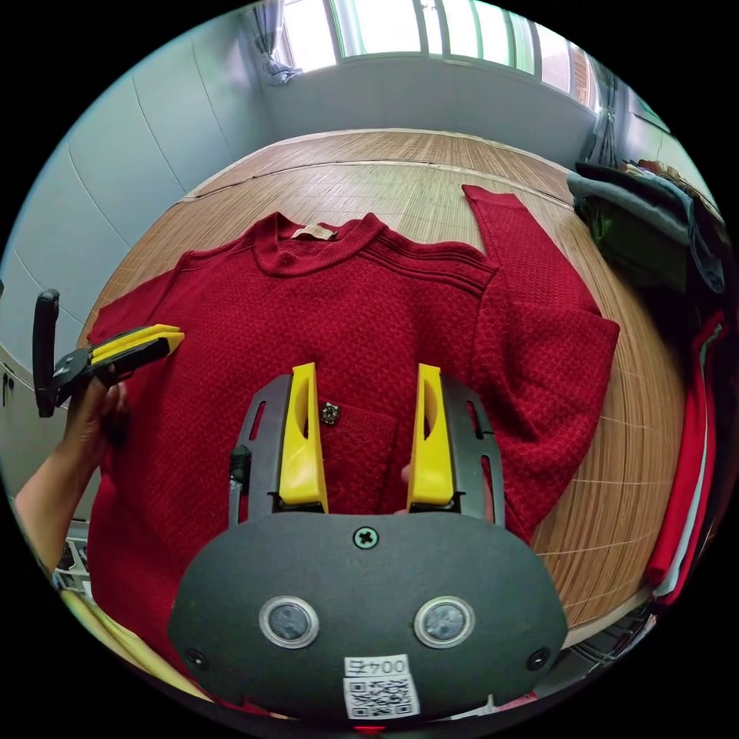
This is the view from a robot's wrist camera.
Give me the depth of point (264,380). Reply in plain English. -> It's 6.9 in away.
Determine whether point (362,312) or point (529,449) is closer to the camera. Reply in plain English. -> I'd say point (529,449).
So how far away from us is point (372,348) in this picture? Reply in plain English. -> Looks like 6.9 in.
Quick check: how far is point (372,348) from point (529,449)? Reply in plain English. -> That's roughly 5.4 in.
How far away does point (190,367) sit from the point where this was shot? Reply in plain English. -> Depth: 7.5 in.
